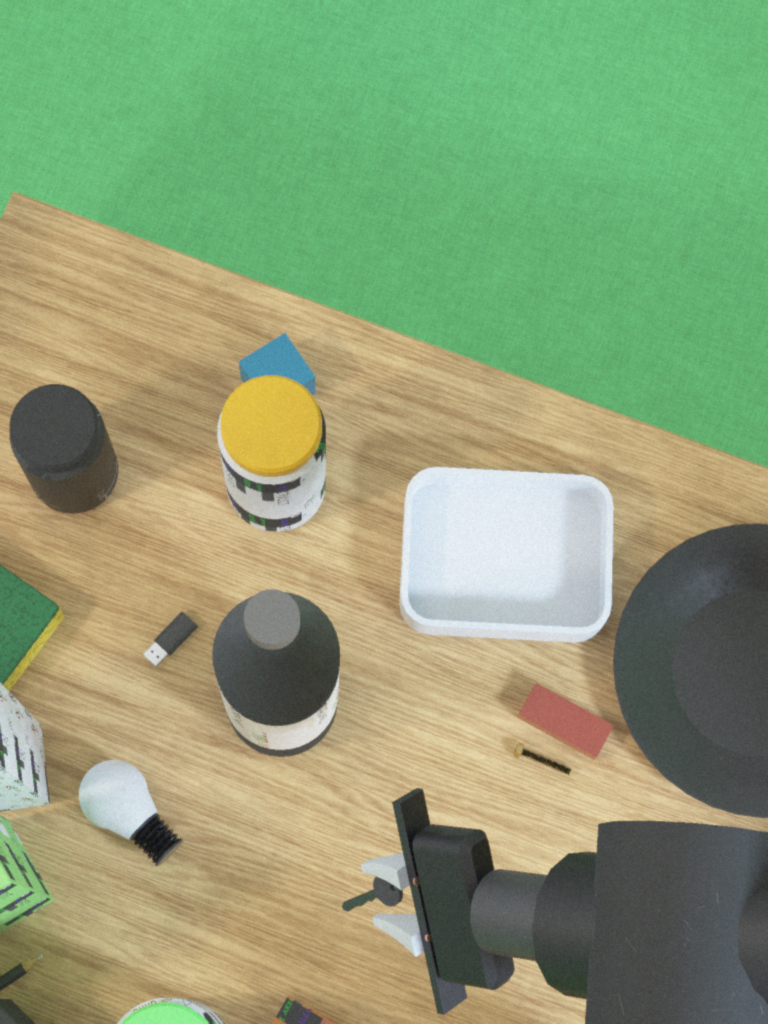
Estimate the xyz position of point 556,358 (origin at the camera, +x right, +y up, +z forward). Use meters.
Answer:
(0.181, 0.161, 2.064)

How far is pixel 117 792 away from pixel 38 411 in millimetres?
253

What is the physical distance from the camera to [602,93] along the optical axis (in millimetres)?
2140

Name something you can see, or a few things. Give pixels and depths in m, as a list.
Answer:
- jar [273, 452]: 1.234 m
- bolt [540, 759]: 1.339 m

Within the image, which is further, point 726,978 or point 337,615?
point 337,615

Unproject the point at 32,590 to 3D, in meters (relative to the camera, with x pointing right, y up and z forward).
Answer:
(-0.237, -0.053, 1.329)

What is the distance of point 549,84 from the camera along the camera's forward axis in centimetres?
214.1

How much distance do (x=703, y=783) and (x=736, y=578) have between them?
0.147 meters

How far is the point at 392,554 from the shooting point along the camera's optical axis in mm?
1378

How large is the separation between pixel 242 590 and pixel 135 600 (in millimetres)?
74

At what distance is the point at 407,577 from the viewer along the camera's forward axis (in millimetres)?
1342

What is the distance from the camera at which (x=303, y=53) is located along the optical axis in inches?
84.26

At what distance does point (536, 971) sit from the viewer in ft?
4.302

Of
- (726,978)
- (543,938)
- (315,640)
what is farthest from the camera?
(315,640)

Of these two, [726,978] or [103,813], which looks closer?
[726,978]

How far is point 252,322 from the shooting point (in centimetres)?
141.6

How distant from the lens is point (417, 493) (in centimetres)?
138.6

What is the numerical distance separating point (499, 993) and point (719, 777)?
207mm
